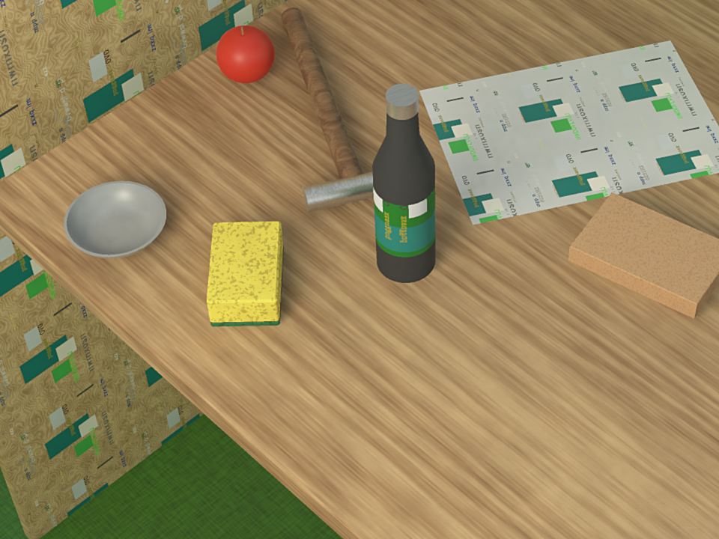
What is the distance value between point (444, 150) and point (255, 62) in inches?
9.20

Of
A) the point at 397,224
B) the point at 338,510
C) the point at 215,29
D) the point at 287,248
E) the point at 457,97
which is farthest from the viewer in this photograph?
the point at 215,29

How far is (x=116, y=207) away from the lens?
5.635ft

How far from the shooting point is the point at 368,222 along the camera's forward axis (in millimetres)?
1698

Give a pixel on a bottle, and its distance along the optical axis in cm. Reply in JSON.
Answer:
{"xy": [404, 192], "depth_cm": 154.2}

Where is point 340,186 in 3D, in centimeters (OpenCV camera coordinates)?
(-2.0, -8.6, 169.7)

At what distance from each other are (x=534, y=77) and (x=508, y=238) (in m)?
0.244

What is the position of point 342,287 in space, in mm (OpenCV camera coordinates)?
(-17, 18, 1642)

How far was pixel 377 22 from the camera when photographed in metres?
1.902

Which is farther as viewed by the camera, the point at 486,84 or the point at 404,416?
the point at 486,84

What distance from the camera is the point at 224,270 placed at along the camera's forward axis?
1611mm

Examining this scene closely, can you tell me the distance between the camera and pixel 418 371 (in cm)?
157.0

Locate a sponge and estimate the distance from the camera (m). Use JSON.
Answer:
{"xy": [246, 274], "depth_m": 1.606}

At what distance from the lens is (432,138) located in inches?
69.88

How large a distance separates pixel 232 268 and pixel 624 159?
44.4cm

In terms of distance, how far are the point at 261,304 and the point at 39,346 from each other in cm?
75.6

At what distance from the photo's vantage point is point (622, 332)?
1.591 meters

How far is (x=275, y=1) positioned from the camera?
2.204 meters

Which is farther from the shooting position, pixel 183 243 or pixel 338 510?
pixel 183 243
